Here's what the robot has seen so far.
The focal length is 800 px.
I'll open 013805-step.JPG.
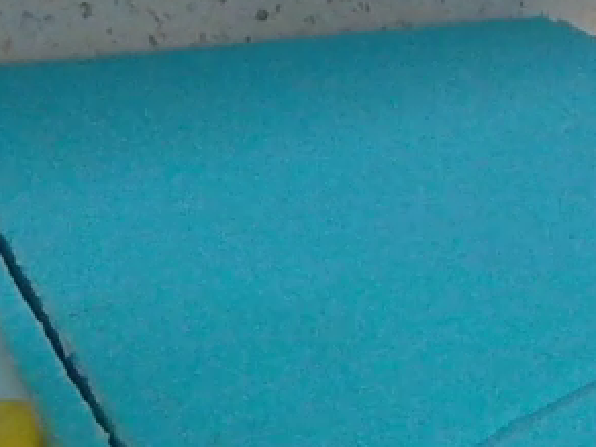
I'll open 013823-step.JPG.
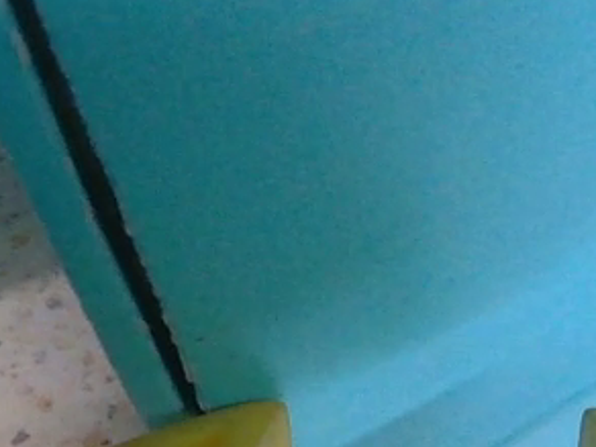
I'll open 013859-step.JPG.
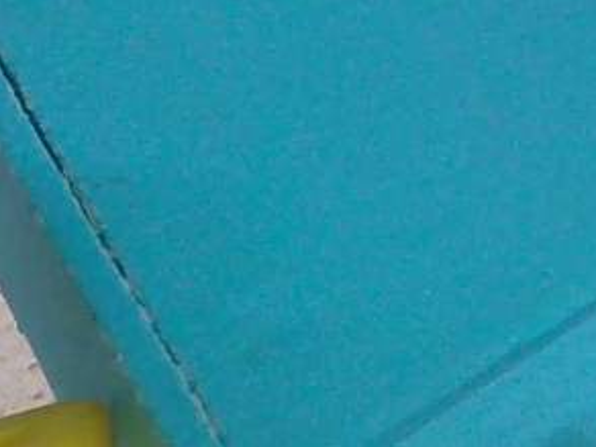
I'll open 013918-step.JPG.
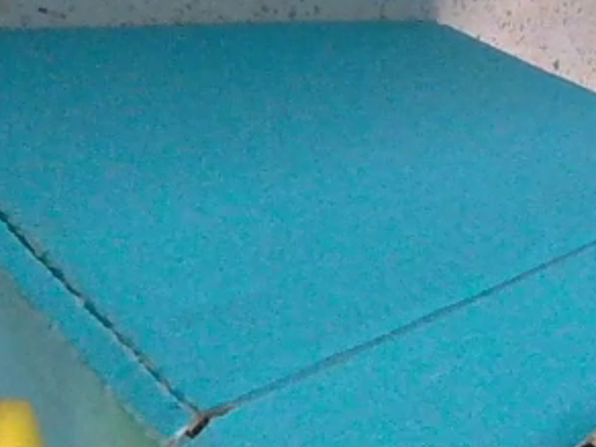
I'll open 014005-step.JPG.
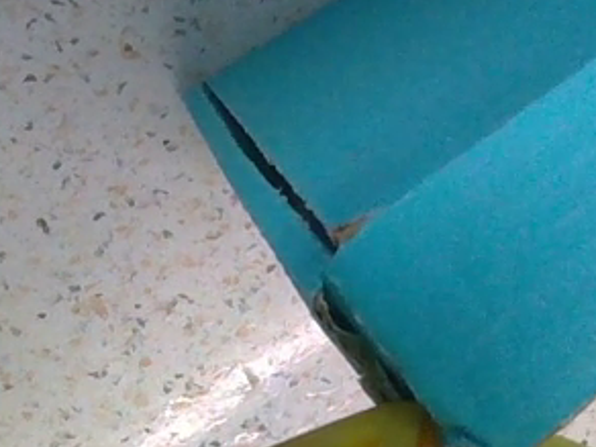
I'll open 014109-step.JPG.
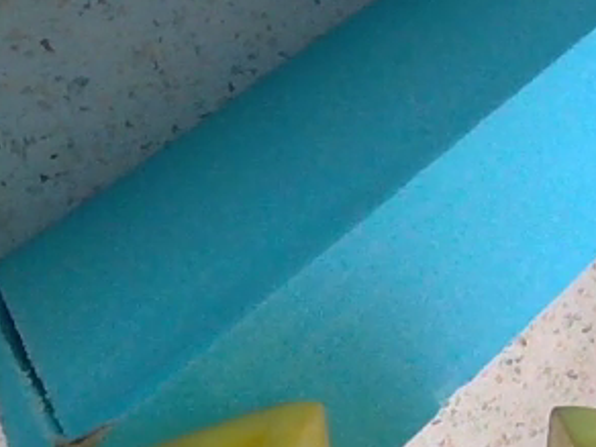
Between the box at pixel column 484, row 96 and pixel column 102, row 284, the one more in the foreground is the box at pixel column 484, row 96.
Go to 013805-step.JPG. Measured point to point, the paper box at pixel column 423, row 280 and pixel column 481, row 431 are 3.3 centimeters apart.
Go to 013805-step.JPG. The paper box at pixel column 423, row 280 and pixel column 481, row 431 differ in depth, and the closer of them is pixel column 481, row 431.
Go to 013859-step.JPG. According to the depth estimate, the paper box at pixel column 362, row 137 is 12.1 centimeters from the camera.
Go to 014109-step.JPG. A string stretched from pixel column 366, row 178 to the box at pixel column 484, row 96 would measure 2.1 centimeters.
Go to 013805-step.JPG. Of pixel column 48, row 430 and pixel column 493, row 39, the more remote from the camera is pixel column 493, row 39.
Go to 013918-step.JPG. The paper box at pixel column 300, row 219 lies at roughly 14.1 centimeters from the camera.
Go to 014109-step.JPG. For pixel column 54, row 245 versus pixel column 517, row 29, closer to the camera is pixel column 517, row 29.
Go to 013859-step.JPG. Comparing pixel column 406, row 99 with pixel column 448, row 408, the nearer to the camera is pixel column 448, row 408.
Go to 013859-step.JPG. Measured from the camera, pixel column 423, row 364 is 9.8 centimeters away.
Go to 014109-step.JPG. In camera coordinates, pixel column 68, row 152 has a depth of 21.0 centimeters.
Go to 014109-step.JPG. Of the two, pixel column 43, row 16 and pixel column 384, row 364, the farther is pixel column 43, row 16.
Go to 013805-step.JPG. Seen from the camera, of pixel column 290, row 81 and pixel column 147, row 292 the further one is pixel column 290, row 81.
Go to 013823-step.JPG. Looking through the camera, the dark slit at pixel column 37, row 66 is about 7.0 centimeters away.
